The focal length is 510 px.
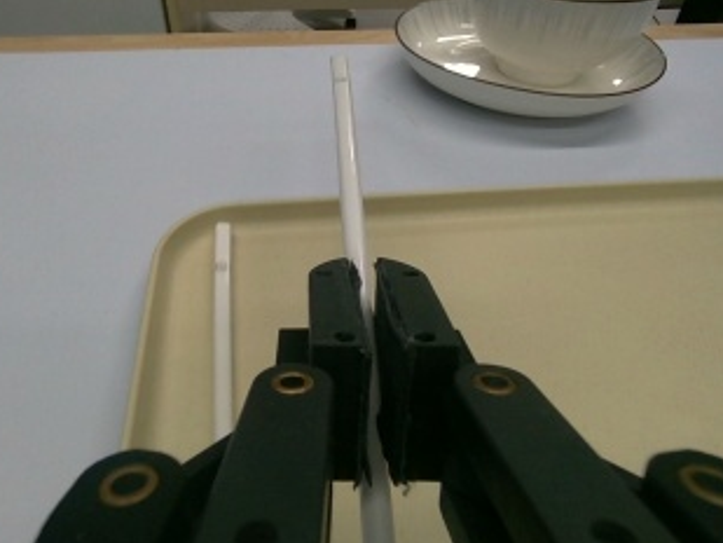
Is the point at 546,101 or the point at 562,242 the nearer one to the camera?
the point at 562,242

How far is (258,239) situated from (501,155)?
0.160 m

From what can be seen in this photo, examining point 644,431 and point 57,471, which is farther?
point 644,431

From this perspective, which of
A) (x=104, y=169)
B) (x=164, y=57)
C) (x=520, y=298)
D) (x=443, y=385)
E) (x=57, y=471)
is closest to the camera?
(x=443, y=385)

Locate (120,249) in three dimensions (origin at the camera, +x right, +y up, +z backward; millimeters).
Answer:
(-112, 10, -225)

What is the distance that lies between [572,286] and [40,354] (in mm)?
218

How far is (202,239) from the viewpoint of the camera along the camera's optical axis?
227 millimetres

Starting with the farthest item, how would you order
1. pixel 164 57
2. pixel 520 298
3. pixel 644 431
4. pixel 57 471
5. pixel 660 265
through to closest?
pixel 164 57
pixel 660 265
pixel 520 298
pixel 644 431
pixel 57 471

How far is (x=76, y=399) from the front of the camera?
6.67 inches

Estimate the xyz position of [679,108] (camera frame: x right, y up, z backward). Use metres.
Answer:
(0.216, 0.111, -0.368)

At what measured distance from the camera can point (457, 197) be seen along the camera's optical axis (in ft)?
0.826

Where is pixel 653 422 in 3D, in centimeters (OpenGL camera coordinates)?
(10.0, -5.2, -18.4)

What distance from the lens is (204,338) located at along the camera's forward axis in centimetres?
19.0

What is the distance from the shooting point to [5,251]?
0.710ft

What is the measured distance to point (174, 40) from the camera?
457 mm

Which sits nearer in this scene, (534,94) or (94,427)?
(94,427)

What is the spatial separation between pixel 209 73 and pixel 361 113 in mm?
122

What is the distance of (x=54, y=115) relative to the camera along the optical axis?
0.305 metres

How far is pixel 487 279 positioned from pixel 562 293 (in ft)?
0.103

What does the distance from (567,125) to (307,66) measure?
0.614ft

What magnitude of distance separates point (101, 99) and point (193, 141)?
0.289 ft

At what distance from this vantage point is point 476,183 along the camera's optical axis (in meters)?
0.285

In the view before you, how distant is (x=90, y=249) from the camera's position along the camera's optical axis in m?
0.223
